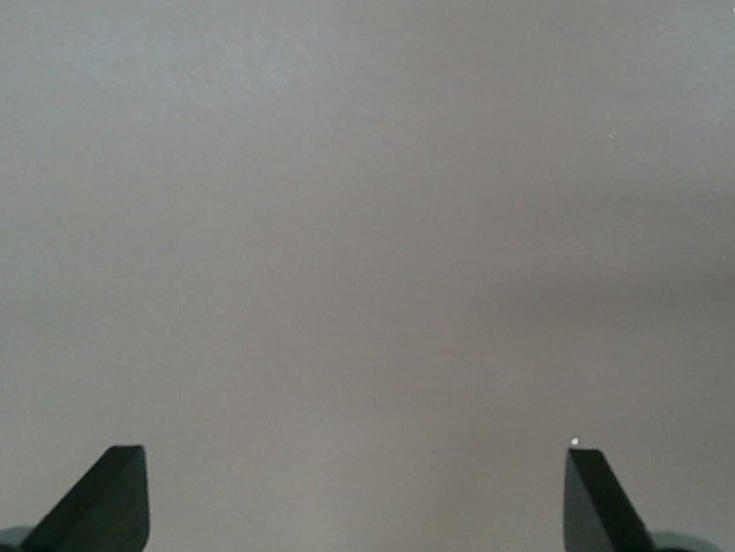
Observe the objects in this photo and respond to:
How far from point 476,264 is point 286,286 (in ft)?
0.551

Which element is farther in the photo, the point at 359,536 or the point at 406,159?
the point at 359,536

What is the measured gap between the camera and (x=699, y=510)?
0.648 metres

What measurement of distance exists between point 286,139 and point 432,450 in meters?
0.308

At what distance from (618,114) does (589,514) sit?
0.505m

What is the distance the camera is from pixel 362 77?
58.4 cm

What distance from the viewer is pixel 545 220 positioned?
59.8cm

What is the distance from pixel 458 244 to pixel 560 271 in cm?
9.2

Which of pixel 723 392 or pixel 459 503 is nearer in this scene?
pixel 723 392

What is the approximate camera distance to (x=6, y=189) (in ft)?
2.088

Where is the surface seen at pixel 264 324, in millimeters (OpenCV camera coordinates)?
(-91, 42, 643)

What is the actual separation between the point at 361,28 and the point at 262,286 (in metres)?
0.238

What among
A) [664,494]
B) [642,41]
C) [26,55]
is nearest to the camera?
[642,41]

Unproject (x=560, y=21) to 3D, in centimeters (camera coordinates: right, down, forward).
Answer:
(15.8, -20.9, 56.0)

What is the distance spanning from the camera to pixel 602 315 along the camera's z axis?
0.614 meters

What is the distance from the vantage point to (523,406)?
2.098 feet

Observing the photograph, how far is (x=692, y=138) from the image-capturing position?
0.572m

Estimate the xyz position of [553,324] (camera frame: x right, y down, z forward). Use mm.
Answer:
(163, 42, 619)

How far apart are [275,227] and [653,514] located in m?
0.432

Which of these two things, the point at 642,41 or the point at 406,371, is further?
the point at 406,371

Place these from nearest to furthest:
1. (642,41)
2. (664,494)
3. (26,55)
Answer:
(642,41)
(26,55)
(664,494)

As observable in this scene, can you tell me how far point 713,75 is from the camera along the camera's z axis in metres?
0.560

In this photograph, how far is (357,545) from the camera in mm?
686
